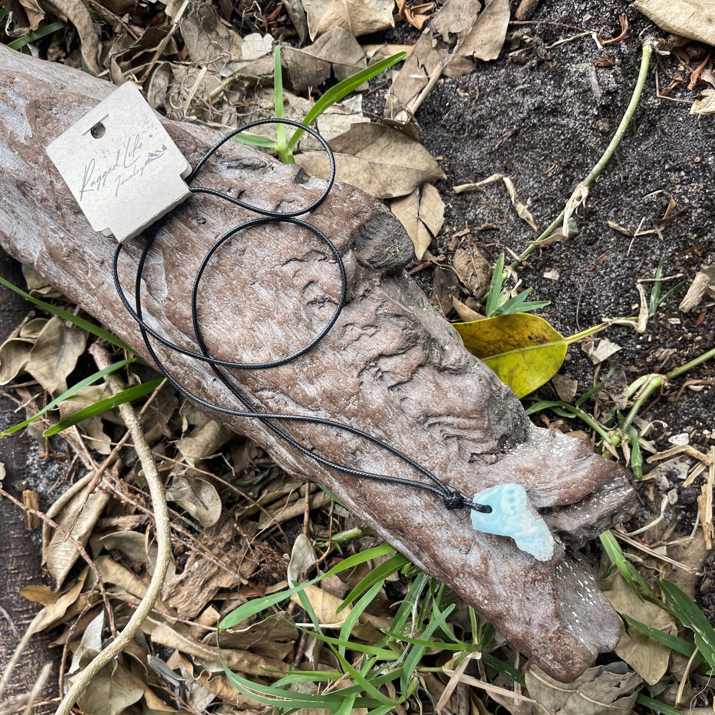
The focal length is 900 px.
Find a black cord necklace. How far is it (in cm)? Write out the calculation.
Position in the image: (224, 364)
Edge pixels: (186, 178), (447, 507)
Size in pixels = √((447 − 186)² + (507 − 178)²) = 420 px
Physical size ≈ 17.4 cm
Depth = focal length × physical size / size in pixels = 900 × 17.4 / 420 = 37.3 cm
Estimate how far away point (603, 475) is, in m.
0.35
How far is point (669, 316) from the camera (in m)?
0.42
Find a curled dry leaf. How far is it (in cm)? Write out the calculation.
Position in the image: (375, 161)
Edge pixels: (298, 154), (441, 169)
Size in pixels = √((441 − 298)² + (169 − 154)²) = 144 px
Physical size ≈ 7.2 cm
Depth = focal length × physical size / size in pixels = 900 × 7.2 / 144 = 45.0 cm
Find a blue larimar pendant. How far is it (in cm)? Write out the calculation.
Position in the image: (513, 520)
Edge pixels: (480, 492), (552, 552)
Size in pixels = √((552 − 480)² + (552 − 492)²) = 94 px
Physical size ≈ 3.6 cm
Depth = focal length × physical size / size in pixels = 900 × 3.6 / 94 = 34.5 cm
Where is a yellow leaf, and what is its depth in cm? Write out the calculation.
Position in the image: (519, 347)
Edge pixels: (457, 332), (565, 356)
Size in pixels = √((565 − 457)² + (356 − 332)²) = 111 px
Physical size ≈ 5.1 cm
Depth = focal length × physical size / size in pixels = 900 × 5.1 / 111 = 41.4 cm
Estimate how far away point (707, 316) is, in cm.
42.2
